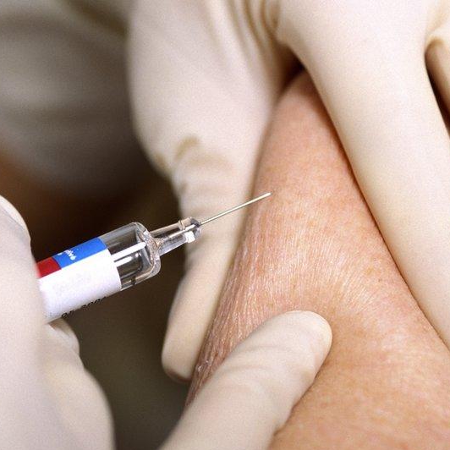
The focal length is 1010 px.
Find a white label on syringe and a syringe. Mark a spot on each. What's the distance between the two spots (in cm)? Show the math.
White label on syringe: pixel (77, 277), depth ≈ 23.1 cm
Syringe: pixel (56, 290), depth ≈ 22.8 cm
Offset in the image plane ≈ 0.5 cm
Depth offset = 23.1 - 22.8 = 0.3 cm
Distance = √(offset in the image plane² + depth offset²) = √(0.5² + 0.3²) = 0.6 cm
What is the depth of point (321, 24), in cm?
25.7
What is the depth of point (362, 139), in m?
0.249
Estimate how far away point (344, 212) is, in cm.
25.2
